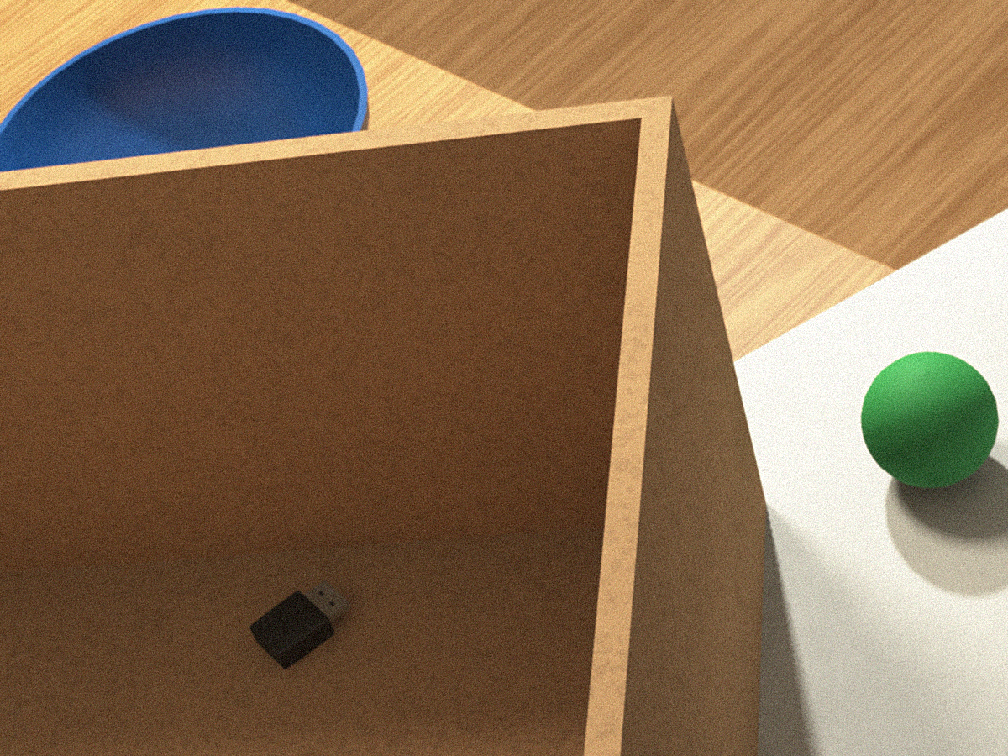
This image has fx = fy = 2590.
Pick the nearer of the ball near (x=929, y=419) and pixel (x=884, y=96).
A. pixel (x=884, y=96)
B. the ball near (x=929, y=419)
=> B.
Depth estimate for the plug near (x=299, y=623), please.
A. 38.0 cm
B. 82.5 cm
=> B.
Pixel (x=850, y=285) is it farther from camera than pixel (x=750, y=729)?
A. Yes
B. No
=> A.
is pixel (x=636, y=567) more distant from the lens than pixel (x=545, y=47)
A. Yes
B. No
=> B.
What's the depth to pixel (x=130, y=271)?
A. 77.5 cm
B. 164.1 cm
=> A.
